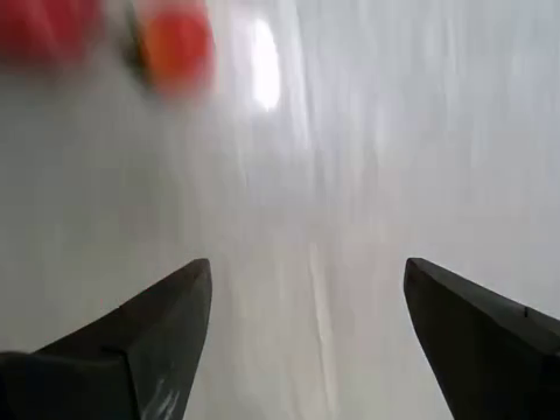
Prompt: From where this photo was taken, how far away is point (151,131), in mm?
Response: approx. 157 millimetres

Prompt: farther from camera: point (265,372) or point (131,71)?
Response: point (265,372)

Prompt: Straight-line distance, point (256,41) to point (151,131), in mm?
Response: approx. 58 millimetres

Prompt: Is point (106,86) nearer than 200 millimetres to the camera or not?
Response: yes

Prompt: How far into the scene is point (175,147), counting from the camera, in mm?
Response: approx. 161 millimetres

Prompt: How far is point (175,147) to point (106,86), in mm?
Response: approx. 36 millimetres

